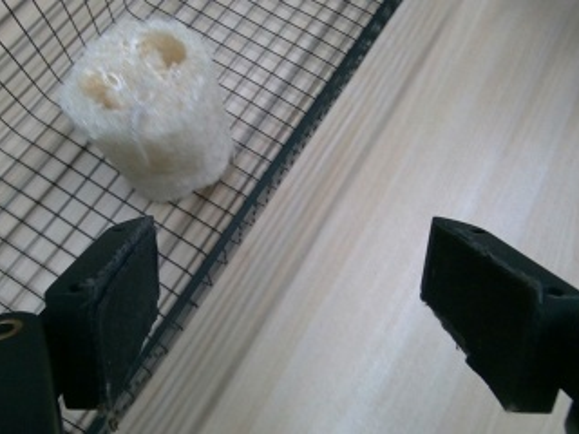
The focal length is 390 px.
how big is the loofah sponge lengthwise
Approx. 3.1in
